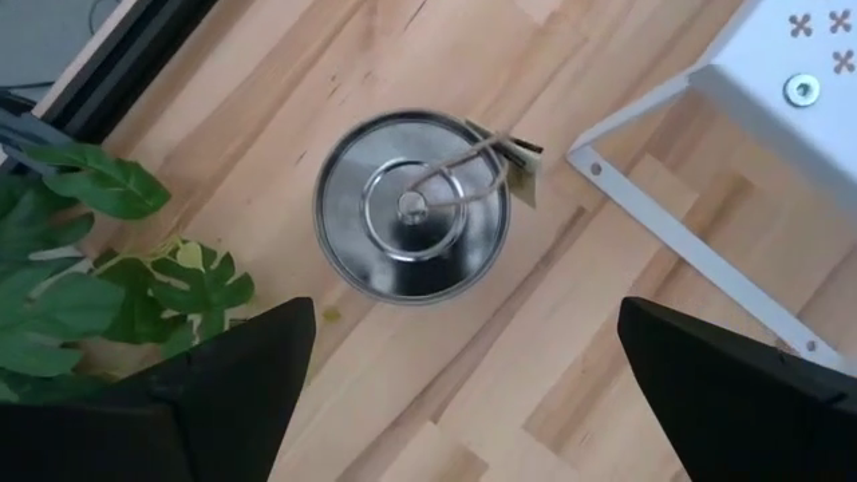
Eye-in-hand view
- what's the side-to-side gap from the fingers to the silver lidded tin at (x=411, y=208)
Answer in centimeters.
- 1.8 centimetres left
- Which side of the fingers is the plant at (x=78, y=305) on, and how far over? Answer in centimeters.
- 13.5 centimetres left
